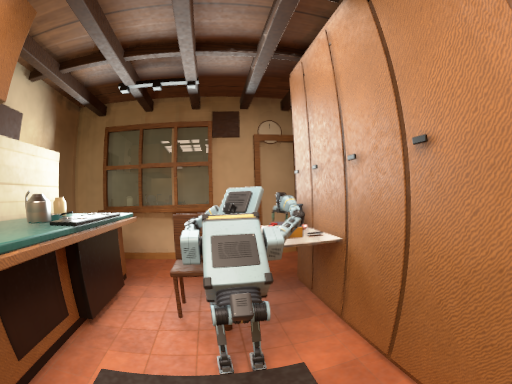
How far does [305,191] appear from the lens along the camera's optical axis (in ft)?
8.327

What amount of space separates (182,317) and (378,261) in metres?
1.731

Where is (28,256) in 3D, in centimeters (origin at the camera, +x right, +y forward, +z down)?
(-126.1, 82.2, 35.7)

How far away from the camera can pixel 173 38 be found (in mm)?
2220

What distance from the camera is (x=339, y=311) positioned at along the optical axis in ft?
5.770

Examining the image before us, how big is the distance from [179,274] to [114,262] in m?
0.935

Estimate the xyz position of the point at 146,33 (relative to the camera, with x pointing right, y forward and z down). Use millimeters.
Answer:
(-1240, 2022, -1795)

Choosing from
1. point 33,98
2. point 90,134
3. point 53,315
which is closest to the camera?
point 53,315

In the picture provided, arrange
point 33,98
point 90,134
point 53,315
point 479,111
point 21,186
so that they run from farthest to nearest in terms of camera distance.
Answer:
1. point 90,134
2. point 33,98
3. point 21,186
4. point 53,315
5. point 479,111

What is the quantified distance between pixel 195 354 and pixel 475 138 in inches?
80.12

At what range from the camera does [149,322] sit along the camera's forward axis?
1731mm

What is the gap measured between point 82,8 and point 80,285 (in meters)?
2.338

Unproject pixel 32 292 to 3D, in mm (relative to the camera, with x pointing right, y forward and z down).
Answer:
(-1464, 927, 658)

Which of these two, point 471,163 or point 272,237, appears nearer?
point 471,163

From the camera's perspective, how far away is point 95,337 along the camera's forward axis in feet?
4.354

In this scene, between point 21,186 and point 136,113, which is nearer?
point 21,186

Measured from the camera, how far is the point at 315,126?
7.216ft

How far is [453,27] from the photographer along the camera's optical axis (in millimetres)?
588

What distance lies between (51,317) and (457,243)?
2.482 metres

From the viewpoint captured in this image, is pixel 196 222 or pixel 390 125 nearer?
pixel 390 125

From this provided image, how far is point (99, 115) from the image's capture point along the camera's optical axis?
362.3 centimetres

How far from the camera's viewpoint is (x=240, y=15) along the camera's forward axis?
1945mm

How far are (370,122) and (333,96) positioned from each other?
570 mm
